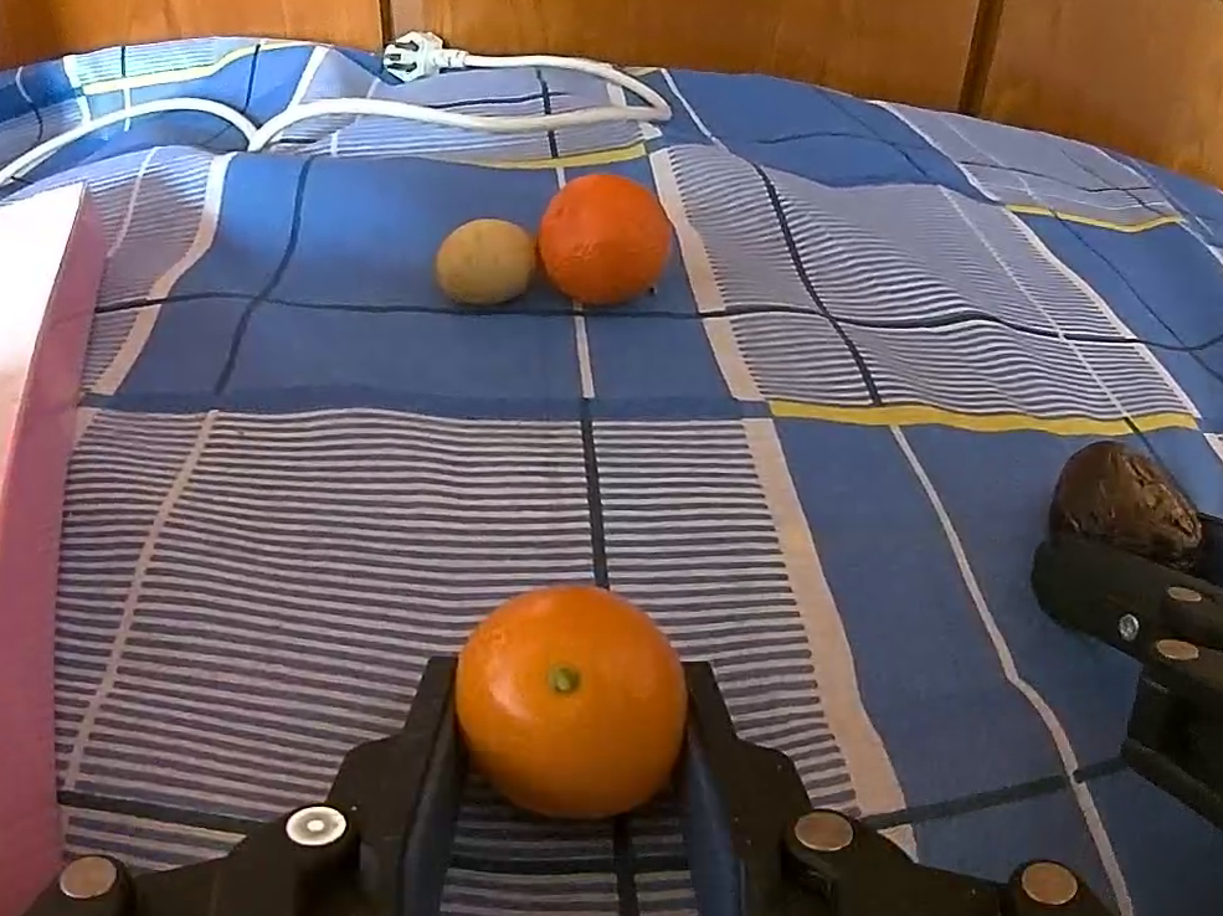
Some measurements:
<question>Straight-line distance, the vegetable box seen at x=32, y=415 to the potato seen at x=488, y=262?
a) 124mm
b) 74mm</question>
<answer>a) 124mm</answer>
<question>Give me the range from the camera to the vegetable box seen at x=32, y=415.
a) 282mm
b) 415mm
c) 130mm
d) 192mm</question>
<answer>c) 130mm</answer>
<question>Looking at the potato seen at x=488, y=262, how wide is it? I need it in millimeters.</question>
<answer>29mm</answer>
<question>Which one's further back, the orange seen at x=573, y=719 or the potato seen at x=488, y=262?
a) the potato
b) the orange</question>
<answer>a) the potato</answer>
